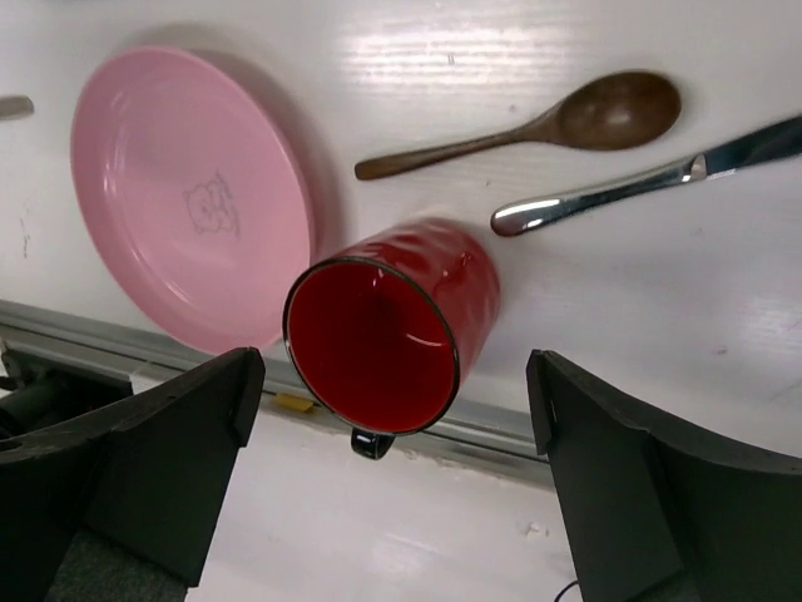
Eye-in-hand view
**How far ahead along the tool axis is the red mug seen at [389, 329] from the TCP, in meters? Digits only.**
0.093

